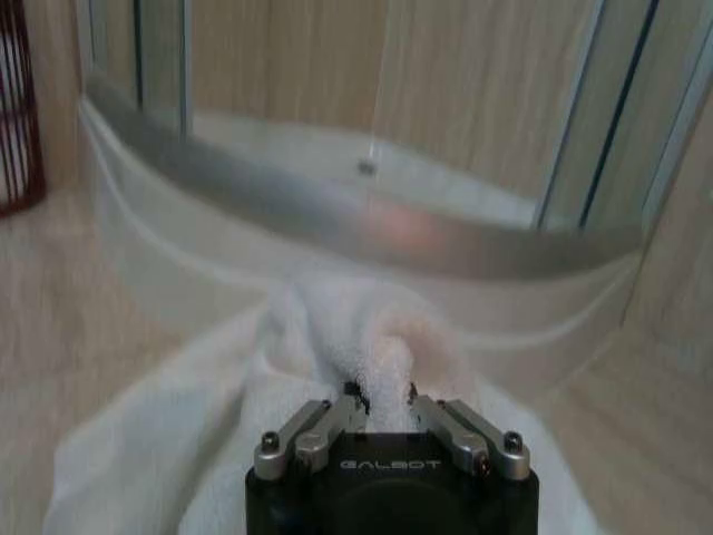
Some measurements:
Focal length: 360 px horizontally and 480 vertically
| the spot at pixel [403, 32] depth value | 1.042 metres. |
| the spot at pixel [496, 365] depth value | 0.422 metres. |
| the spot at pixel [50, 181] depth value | 0.694 metres. |
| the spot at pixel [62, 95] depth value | 0.685 metres. |
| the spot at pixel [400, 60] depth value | 1.056 metres. |
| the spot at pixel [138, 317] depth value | 0.444 metres. |
